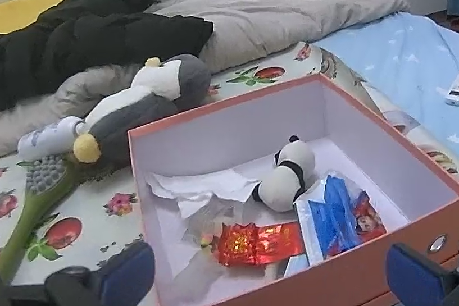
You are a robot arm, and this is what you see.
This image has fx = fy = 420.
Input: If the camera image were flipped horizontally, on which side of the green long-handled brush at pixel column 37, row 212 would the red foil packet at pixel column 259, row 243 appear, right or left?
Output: left
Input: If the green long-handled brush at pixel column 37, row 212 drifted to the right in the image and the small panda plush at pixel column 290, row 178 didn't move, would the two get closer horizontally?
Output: yes
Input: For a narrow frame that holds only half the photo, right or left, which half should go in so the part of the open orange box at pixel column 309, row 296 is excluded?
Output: left
